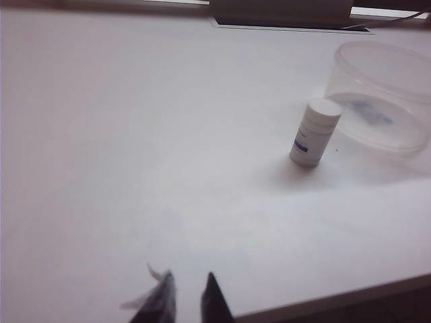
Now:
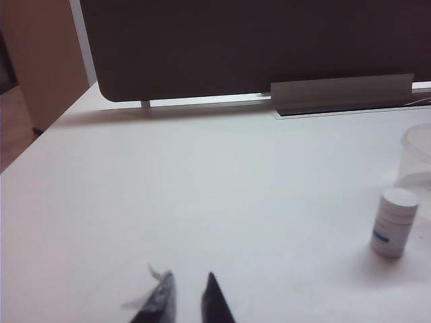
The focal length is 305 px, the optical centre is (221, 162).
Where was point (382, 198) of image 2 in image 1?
[307, 106]
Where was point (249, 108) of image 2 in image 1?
[184, 11]
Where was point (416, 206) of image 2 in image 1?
[338, 117]
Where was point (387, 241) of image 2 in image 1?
[306, 150]
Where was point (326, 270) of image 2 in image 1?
[247, 177]
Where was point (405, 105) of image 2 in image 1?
[341, 28]
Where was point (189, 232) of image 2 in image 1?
[104, 137]
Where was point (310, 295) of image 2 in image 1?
[229, 199]
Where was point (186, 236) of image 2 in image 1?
[101, 141]
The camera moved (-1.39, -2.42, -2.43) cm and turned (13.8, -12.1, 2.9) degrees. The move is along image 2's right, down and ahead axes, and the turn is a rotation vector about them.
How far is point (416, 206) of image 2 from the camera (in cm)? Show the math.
Same point in image 1: (338, 117)
Lens distortion: small
With the camera's turn undone = (338, 117) rotated by (-13.8, 12.1, -2.9) degrees = (417, 182)
Disparity in y = 182 - 206 = -24 px
Pixels from centre = 182 - 162 = 20 px
Depth = (focal length · move down - pixels from centre · move ahead) / disparity = (305 · (-2.42) - 20 · (-2.43)) / (-24) = (-738.1 - (-48.6)) / (-24) = -689.5 / (-24) = 28.7 cm
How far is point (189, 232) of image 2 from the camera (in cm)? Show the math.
Same point in image 1: (104, 137)
Lens distortion: small
With the camera's turn undone = (104, 137) rotated by (-13.8, 12.1, -2.9) degrees = (173, 215)
Disparity in y = 215 - 232 = -17 px
Pixels from centre = 215 - 162 = 53 px
Depth = (focal length · move down - pixels from centre · move ahead) / disparity = (305 · (-2.42) - 53 · (-2.43)) / (-17) = (-738.1 - (-128.79)) / (-17) = -609.31 / (-17) = 35.8 cm
